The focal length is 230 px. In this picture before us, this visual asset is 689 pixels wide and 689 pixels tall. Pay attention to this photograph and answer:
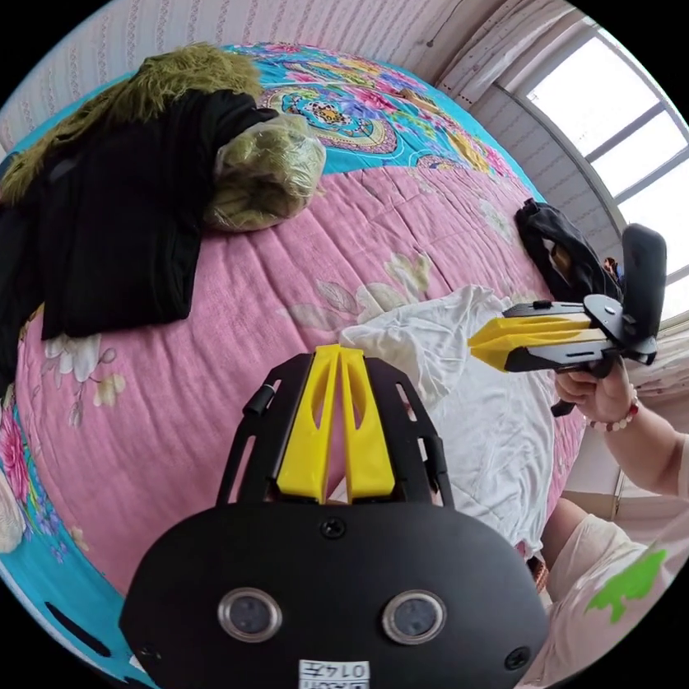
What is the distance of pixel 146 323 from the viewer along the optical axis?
6.60 inches

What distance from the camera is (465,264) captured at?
341 millimetres

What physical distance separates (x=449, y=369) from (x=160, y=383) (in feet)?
1.037

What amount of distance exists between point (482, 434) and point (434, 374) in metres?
0.130

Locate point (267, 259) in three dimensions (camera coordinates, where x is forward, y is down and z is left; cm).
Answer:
(23.2, -9.1, 8.3)

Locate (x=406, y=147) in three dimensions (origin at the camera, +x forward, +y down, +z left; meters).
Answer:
(0.401, -0.445, -0.141)

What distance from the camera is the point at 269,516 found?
0.047 meters

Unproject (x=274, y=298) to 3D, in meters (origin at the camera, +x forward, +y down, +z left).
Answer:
(0.226, -0.047, 0.071)

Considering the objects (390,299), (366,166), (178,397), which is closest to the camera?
(178,397)

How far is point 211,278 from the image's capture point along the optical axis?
20.6cm

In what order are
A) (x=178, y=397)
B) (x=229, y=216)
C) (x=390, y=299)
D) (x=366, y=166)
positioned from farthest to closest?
(x=366, y=166) > (x=390, y=299) > (x=229, y=216) > (x=178, y=397)

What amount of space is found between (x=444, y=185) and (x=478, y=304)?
0.936 feet

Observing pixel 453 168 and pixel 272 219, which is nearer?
pixel 272 219

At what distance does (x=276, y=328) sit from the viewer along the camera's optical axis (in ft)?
0.708

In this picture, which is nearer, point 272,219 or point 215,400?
point 215,400

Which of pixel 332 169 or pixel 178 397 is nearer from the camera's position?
pixel 178 397

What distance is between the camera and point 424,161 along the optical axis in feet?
1.342

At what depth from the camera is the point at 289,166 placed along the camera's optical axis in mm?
178

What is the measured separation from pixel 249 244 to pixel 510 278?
48.1 centimetres

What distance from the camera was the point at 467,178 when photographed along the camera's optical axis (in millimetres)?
461

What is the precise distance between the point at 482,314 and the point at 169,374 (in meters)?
0.416

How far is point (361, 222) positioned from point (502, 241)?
361mm

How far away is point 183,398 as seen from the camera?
17.0 cm
